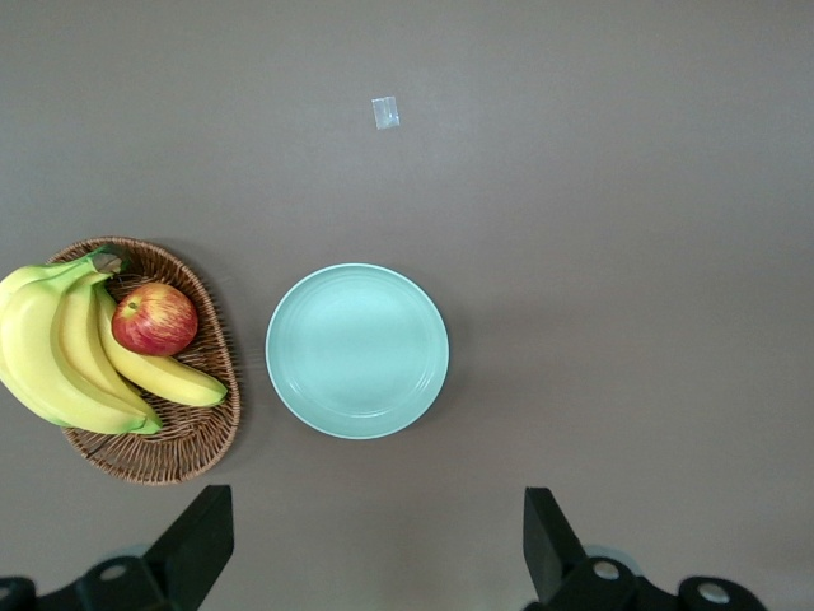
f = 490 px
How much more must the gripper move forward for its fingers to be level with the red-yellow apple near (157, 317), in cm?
31.4 centimetres

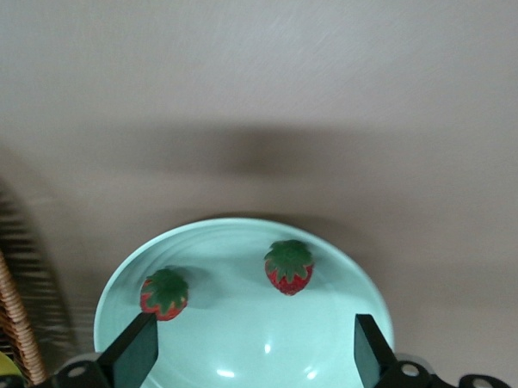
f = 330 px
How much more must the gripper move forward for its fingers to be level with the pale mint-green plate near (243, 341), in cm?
7.7 centimetres

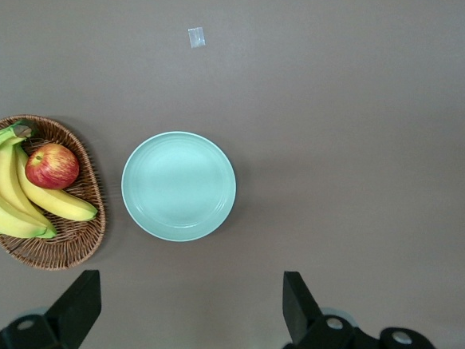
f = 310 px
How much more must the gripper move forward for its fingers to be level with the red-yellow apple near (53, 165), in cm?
31.6 centimetres

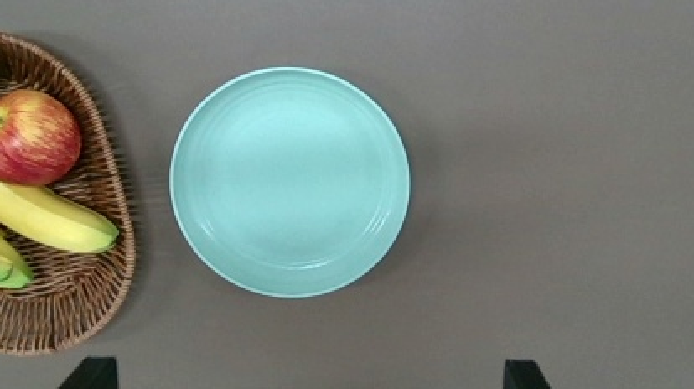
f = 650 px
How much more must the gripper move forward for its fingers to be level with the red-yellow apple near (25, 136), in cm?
31.6 centimetres

